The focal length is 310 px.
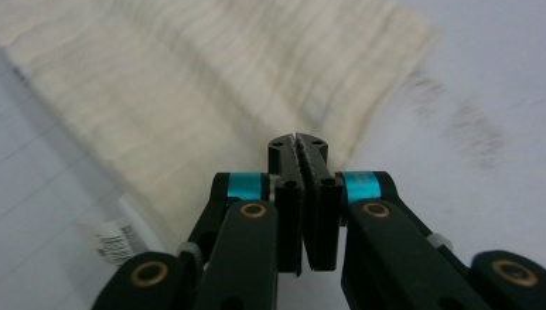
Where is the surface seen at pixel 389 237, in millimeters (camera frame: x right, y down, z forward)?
(24, 17, 63)

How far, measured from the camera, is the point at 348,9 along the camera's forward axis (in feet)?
0.63

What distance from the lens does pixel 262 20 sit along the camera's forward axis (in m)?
0.19

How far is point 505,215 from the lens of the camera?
15.3 centimetres

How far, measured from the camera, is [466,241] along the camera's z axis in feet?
0.49

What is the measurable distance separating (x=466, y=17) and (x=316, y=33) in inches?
3.87

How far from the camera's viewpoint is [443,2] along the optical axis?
0.659ft

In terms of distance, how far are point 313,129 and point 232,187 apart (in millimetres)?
88

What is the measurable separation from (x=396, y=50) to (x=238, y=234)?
162 mm

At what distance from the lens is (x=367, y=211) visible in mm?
72

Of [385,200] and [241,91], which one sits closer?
[385,200]

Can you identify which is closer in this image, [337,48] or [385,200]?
[385,200]

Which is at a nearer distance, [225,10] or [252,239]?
[252,239]

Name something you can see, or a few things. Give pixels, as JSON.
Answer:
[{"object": "small white label", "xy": [115, 238]}]

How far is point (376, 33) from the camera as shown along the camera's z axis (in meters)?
0.19

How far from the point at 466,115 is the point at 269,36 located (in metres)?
0.12

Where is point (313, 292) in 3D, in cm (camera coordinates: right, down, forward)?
(1.8, 6.3, 14.3)

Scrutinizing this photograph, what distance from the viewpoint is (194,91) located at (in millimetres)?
176
